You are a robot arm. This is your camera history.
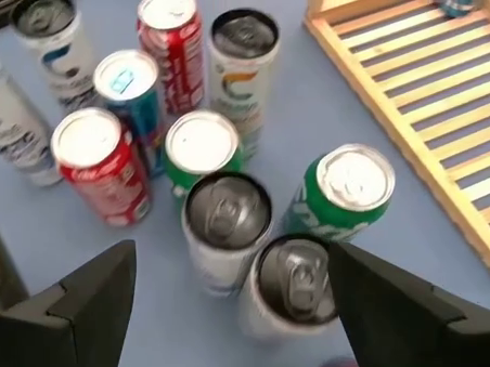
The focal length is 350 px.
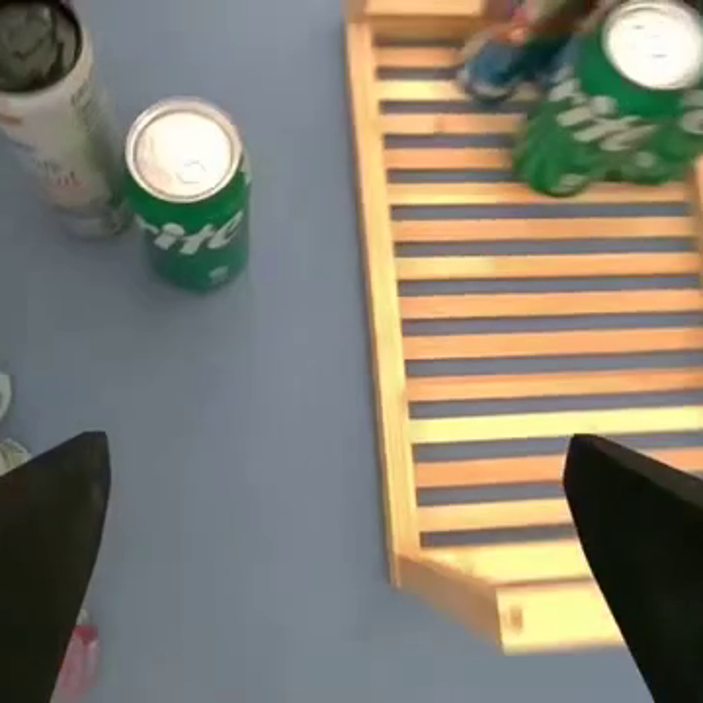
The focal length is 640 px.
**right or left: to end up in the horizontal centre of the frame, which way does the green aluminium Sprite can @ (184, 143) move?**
right

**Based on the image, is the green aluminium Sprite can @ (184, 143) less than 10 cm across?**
yes

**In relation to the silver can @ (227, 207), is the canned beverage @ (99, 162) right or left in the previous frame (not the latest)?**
left

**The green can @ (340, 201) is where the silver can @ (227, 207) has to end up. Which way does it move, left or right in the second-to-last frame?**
right

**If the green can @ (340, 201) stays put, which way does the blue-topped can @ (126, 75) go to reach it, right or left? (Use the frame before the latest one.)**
right

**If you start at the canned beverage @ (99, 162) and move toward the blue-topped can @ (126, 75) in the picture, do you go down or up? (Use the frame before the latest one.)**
up

